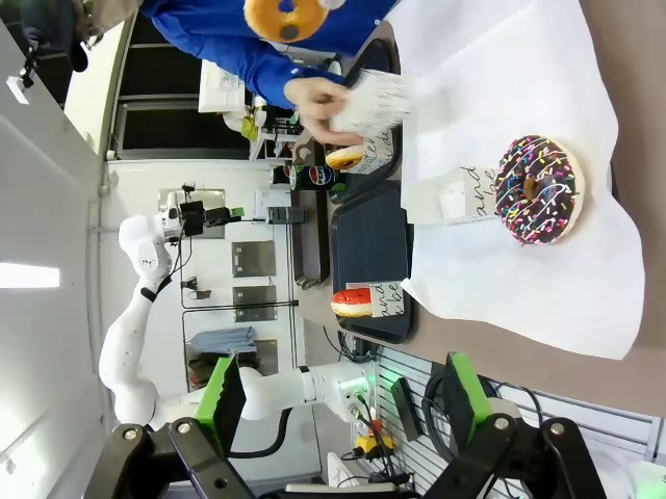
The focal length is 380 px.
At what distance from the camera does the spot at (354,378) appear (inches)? Approximately 41.0 in.
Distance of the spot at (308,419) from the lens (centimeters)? Approximately 369.8 cm.
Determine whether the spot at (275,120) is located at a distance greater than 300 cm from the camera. No.
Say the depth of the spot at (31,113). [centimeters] Approximately 205.5 cm.
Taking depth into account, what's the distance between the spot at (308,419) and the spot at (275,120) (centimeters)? Approximately 294.8 cm.
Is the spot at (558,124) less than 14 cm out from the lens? No.
